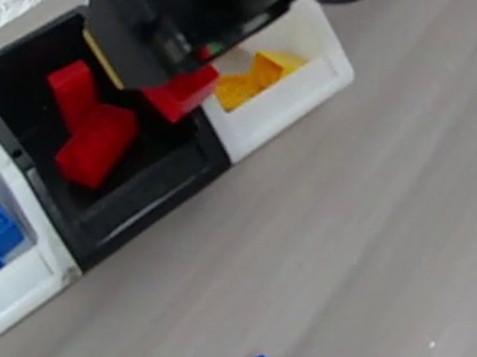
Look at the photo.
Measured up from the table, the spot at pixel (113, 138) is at 2.2 centimetres.
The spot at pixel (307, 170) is 0.0 centimetres above the table.
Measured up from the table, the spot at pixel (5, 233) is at 1.8 centimetres.
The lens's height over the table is 30.4 centimetres.
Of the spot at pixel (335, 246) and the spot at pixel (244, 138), the spot at pixel (244, 138) is higher.
